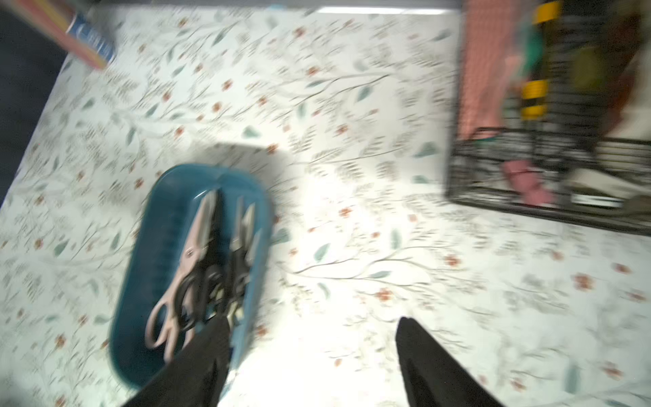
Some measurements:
- The box near 158,218 — depth? A rough figure will do. Don't use digits.
- Three hundred four millimetres
- What lateral offset separates the box near 158,218 from the gripper's fingertips? A rough figure will do. Don't use digits.
- Two hundred twelve millimetres to the left
